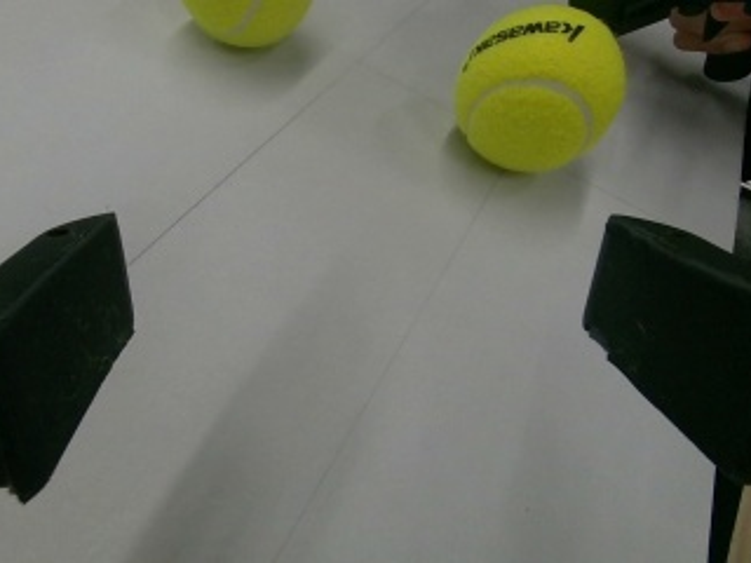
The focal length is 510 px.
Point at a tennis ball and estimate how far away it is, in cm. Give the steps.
Pixel: (543, 78)
Opposite edges: (485, 32), (595, 142)
Size in the image = √((595 - 485)² + (142 - 32)²) = 156 px
True size ≈ 6.2 cm
Depth = focal length · true size / size in the image = 510 · 6.2 / 156 = 20.3 cm
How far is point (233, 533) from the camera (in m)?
0.133
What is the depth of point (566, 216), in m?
0.227
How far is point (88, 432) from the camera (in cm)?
14.0
